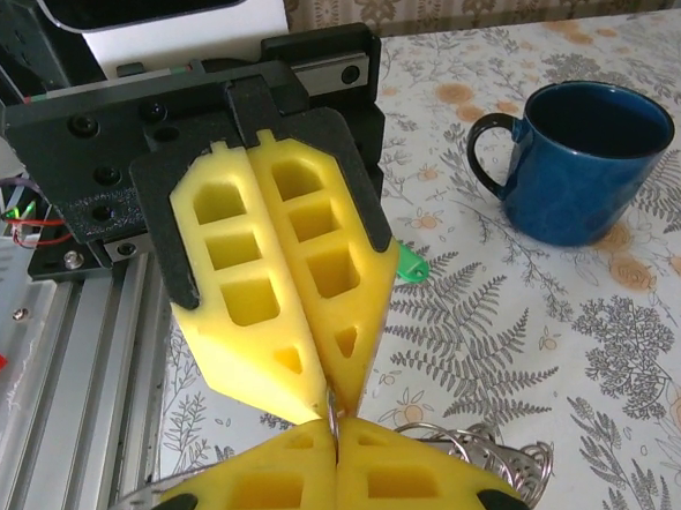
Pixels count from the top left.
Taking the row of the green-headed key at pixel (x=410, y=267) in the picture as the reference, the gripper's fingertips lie below it.
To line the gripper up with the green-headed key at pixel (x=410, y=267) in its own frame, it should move 57 millimetres to the right and 62 millimetres down.
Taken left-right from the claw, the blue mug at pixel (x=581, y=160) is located 150 millimetres to the right.
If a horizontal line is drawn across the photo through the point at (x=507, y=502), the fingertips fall above it.
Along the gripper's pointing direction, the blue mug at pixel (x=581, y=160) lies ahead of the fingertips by 197 millimetres.
